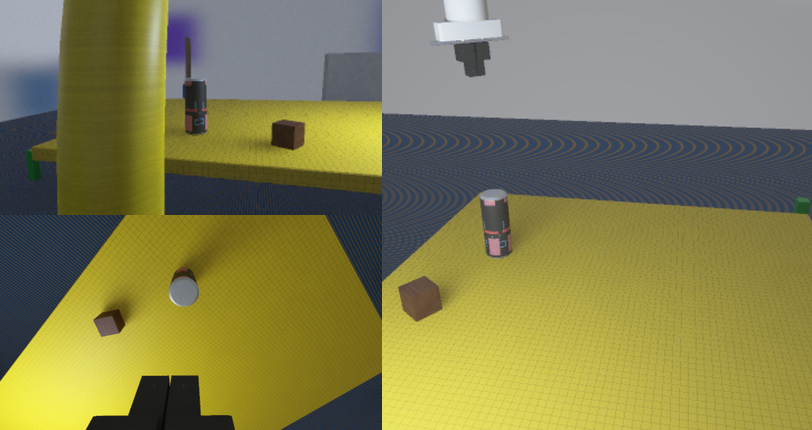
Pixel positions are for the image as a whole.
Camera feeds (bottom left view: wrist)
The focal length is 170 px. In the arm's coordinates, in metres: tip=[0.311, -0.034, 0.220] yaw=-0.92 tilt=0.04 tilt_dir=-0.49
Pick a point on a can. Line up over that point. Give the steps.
Can: pixel (184, 288)
Spot straight below the gripper: (179, 290)
Error right in the picture ≈ 0.007 m
Error up in the picture ≈ 0.003 m
Picture right, in the arm's axes = (cos(yaw), sin(yaw)) = (cos(-0.92), sin(-0.92)) = (0.606, -0.796)
Picture up, in the arm's axes = (-sin(yaw), cos(yaw)) = (0.796, 0.606)
Move = error right × picture right + error up × picture up = 0.007 × (0.606, -0.796) + 0.003 × (0.796, 0.606) = (0.007, -0.004) m
Goal = tip + move = (0.311, -0.034) + (0.007, -0.004) = (0.318, -0.038) m
Distance to move = √(0.007² + (-0.004)²) = 0.008 m
Lined up to begin with (within 0.02 m)? 0.008 < 0.02, so yes
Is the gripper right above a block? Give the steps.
Block: pixel (109, 322)
Spot straight below the gripper: (179, 290)
Error right in the picture ≈ -0.170 m
Error up in the picture ≈ -0.099 m
Picture right, in the arm's axes = (cos(yaw), sin(yaw)) = (cos(-0.92), sin(-0.92)) = (0.606, -0.796)
Picture up, in the arm's axes = (-sin(yaw), cos(yaw)) = (0.796, 0.606)
Move = error right × picture right + error up × picture up = -0.170 × (0.606, -0.796) + (-0.099) × (0.796, 0.606) = (-0.182, 0.075) m
Goal = tip + move = (0.311, -0.034) + (-0.182, 0.075) = (0.129, 0.041) m
Distance to move = √((-0.182)² + 0.075²) = 0.197 m
Lined up (within 0.02 m)? 0.197 ≥ 0.02, so no
